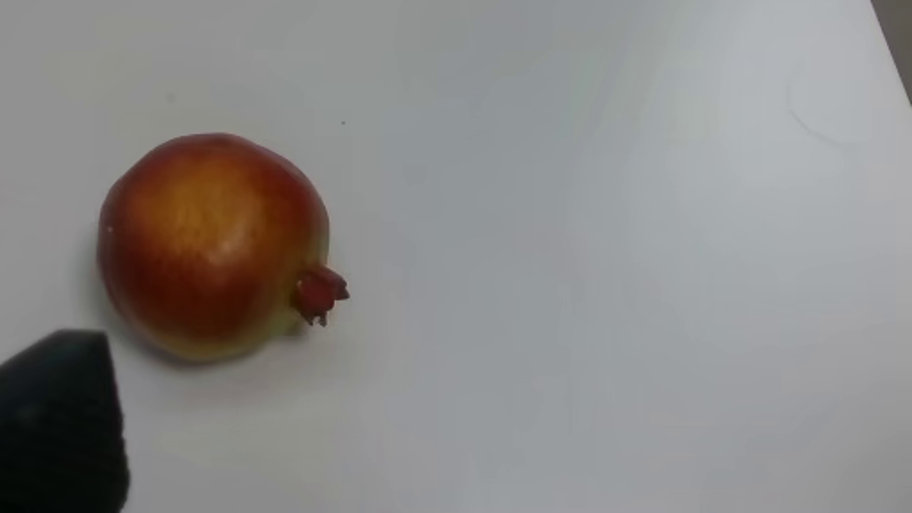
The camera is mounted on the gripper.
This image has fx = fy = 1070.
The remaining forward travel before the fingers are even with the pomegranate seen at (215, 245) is 20 cm.
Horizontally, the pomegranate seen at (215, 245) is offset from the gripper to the left.
